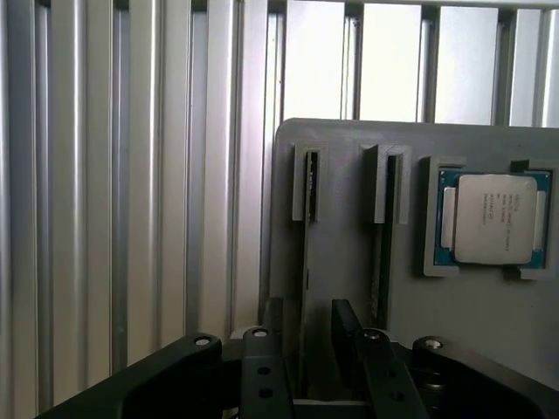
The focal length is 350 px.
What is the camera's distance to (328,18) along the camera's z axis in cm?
17.7

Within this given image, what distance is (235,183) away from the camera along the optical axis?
7.21 inches

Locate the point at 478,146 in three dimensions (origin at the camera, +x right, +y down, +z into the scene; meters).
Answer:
(0.101, -0.034, 0.172)

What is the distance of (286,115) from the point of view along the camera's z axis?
0.180m

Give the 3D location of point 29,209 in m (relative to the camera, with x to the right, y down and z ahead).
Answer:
(-0.134, -0.002, 0.183)

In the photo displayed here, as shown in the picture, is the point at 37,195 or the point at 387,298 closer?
the point at 387,298

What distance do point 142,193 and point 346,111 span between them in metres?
0.116

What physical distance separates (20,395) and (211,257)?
130 millimetres

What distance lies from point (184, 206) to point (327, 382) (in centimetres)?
11.9

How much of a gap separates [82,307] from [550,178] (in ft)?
0.811

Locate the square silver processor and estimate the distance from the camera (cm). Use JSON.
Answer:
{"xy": [493, 218], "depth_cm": 15.9}

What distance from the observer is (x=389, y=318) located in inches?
6.46

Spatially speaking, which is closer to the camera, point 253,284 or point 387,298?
point 387,298

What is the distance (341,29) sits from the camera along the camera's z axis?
0.178m

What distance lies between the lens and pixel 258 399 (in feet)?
0.244

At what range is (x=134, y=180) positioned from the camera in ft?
0.599

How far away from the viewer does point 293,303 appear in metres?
0.178

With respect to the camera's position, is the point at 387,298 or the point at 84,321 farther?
the point at 84,321

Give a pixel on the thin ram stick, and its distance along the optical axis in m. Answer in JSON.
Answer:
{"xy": [304, 261], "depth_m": 0.168}
